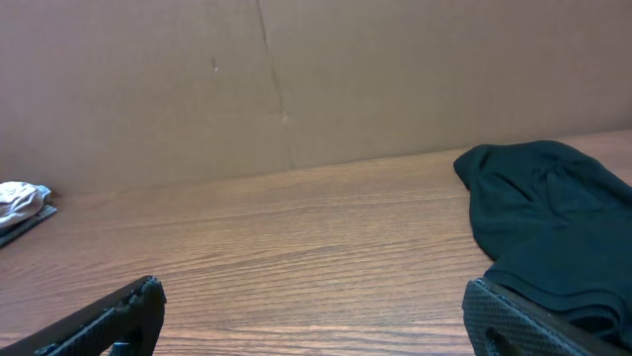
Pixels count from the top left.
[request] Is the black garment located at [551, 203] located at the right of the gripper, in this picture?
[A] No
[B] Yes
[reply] B
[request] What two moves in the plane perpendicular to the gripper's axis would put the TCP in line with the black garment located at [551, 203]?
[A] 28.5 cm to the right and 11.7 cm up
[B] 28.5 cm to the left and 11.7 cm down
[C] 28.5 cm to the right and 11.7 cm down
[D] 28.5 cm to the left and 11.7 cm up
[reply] C
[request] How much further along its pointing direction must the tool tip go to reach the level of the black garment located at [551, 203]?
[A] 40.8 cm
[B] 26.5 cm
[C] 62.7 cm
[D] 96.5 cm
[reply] B
